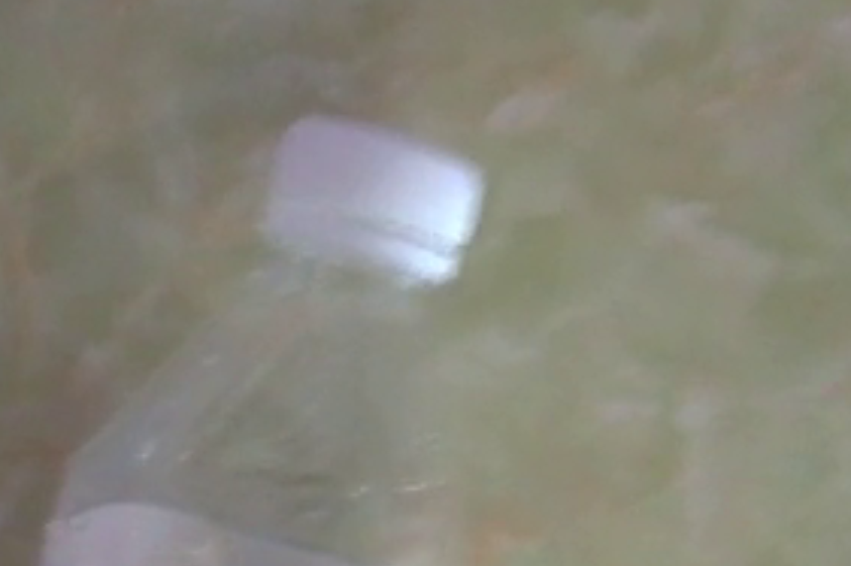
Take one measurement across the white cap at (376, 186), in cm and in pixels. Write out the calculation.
Actual size: about 2.0 cm
Edges: (360, 260), (390, 130)
Size in the image = sqrt((390 - 360)^2 + (260 - 130)^2) = 133 px
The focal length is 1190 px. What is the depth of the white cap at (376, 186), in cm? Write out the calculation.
Distance = focal length * actual size / size in the image = 1190 * 2.0 / 133 = 17.9 cm
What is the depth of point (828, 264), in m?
0.215
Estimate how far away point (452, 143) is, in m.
0.218
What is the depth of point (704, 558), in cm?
21.5
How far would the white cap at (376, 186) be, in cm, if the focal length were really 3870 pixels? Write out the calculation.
Distance = focal length * actual size / size in the image = 3870 * 2.0 / 133 = 58.2 cm
